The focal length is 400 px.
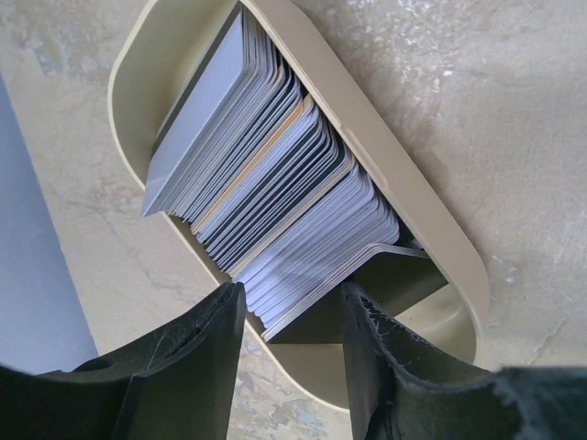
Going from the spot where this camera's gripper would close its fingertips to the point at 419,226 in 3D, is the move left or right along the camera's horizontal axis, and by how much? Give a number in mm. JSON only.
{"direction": "right", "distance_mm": 44}

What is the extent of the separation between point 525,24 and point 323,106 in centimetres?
7.3

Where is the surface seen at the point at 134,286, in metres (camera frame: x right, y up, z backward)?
(-0.123, -0.051, -0.309)

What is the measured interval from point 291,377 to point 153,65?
155 mm

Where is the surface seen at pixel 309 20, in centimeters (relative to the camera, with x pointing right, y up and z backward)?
(0.7, 8.0, -15.9)

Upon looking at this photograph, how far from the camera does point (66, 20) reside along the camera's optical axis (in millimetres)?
235

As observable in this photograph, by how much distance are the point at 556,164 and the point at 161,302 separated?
265 mm

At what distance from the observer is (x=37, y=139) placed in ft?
0.977

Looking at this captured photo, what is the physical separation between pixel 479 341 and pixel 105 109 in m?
0.241

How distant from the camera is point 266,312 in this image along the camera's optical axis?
17.5 centimetres

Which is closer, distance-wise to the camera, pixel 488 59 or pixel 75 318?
pixel 488 59

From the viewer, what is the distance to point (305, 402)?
261mm

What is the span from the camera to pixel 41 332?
38.6 cm

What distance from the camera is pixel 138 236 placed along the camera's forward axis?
0.924ft

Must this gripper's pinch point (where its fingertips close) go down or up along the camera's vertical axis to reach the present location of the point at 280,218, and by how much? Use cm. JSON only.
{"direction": "up", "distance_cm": 2.7}

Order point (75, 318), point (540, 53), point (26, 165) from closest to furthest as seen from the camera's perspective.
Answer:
point (540, 53)
point (26, 165)
point (75, 318)

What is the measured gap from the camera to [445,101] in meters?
0.149

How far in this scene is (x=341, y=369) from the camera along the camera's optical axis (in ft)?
0.615

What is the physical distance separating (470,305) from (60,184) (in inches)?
11.73

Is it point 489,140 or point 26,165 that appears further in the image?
point 26,165

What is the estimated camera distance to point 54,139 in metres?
0.286

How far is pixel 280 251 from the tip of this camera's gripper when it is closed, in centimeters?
1.9

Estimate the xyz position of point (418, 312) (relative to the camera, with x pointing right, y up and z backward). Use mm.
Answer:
(58, -42, -177)

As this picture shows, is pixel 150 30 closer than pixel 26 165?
Yes

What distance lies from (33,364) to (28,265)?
0.097 metres

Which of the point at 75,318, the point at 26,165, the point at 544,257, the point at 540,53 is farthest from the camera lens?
the point at 75,318

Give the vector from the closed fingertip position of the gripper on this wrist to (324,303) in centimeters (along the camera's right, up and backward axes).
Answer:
(1.4, -0.9, -2.0)
